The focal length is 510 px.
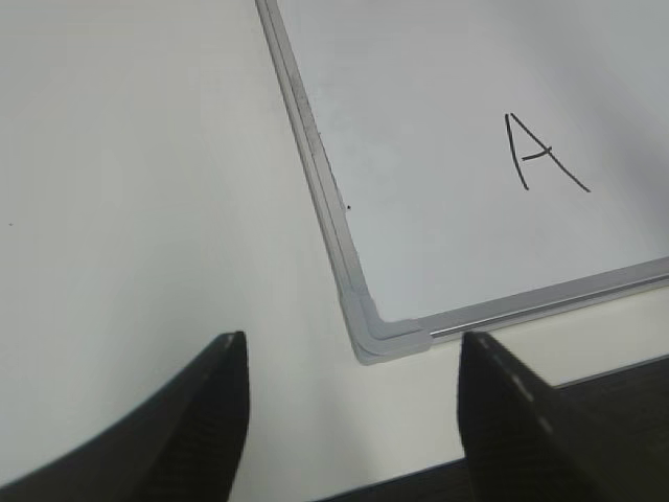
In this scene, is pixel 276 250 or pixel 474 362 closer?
pixel 474 362

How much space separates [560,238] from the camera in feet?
1.22

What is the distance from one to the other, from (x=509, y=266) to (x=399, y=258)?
0.08 m

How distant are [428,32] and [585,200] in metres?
0.21

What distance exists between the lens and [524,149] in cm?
41.4

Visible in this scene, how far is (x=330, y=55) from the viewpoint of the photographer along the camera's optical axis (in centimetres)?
47.3

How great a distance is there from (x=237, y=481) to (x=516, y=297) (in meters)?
0.21

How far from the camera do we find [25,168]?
16.56 inches

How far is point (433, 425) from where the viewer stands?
0.32 metres

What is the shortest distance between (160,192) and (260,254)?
0.10 metres

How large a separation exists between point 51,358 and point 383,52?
363mm

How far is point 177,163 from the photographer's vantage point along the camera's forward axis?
420mm

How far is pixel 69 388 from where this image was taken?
332mm

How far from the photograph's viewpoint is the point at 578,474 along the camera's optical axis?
2.61 inches

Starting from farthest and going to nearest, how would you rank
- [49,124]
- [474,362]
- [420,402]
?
[49,124], [420,402], [474,362]

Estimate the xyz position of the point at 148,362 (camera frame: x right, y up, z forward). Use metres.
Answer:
(-0.121, -0.084, 0.339)

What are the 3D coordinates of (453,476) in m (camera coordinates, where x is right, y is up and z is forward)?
(0.069, -0.141, 0.302)

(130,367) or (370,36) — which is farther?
(370,36)

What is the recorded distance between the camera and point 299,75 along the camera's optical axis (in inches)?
18.10

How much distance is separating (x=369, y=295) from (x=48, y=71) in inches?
14.38

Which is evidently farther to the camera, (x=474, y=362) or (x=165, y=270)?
(x=165, y=270)

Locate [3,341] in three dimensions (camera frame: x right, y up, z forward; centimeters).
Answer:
(-22.2, -7.2, 34.8)

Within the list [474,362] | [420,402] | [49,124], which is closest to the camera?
[474,362]
